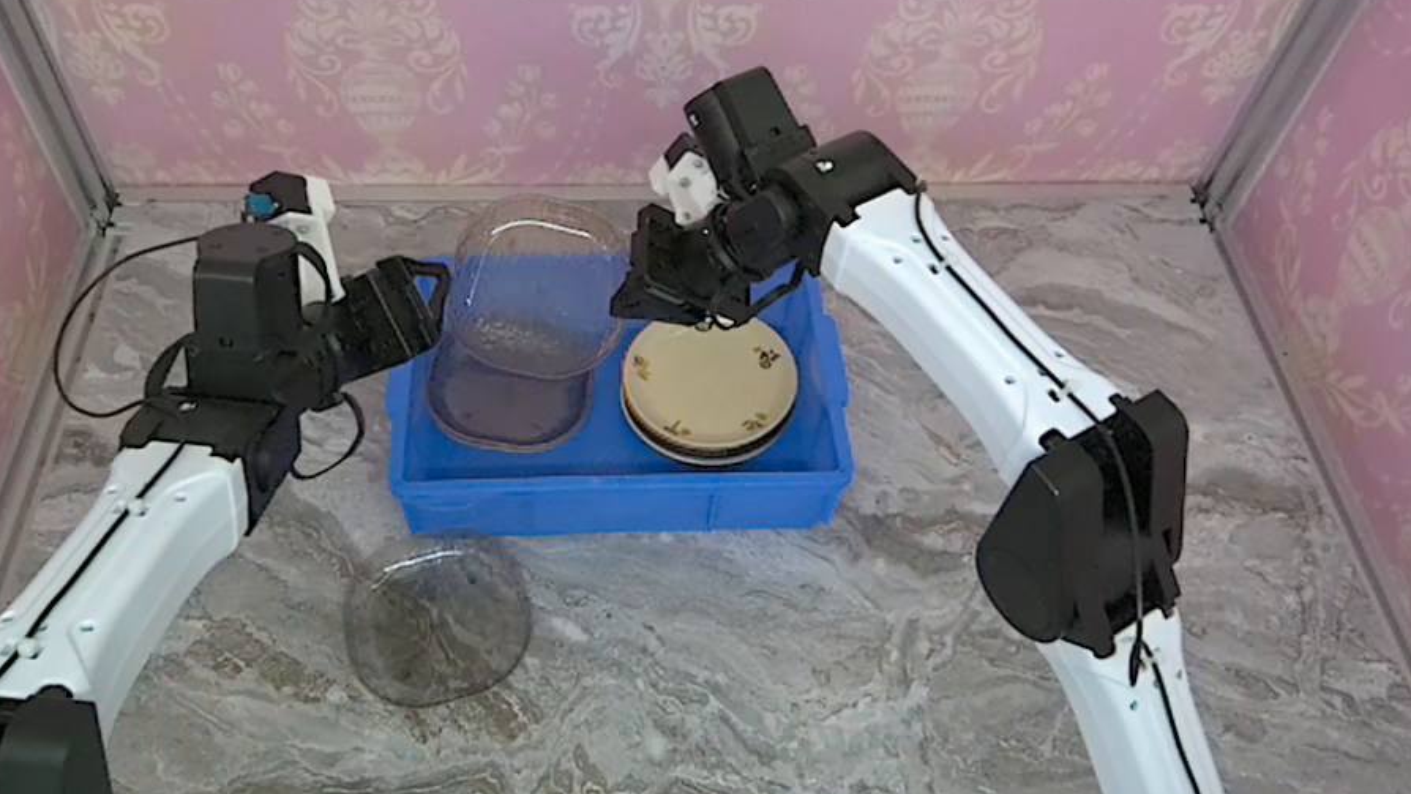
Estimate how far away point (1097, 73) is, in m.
1.16
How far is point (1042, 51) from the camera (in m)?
1.13
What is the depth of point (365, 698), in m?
0.89
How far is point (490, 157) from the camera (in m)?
1.25
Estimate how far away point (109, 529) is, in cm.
54.2
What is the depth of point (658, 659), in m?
0.92
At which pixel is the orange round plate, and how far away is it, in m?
(654, 442), 1.002 m
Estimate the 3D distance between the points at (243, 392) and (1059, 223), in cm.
88.4
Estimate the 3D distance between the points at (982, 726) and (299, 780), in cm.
51.0
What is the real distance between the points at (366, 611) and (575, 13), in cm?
56.8
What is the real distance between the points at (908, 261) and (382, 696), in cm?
52.0
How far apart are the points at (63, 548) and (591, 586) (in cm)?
49.8
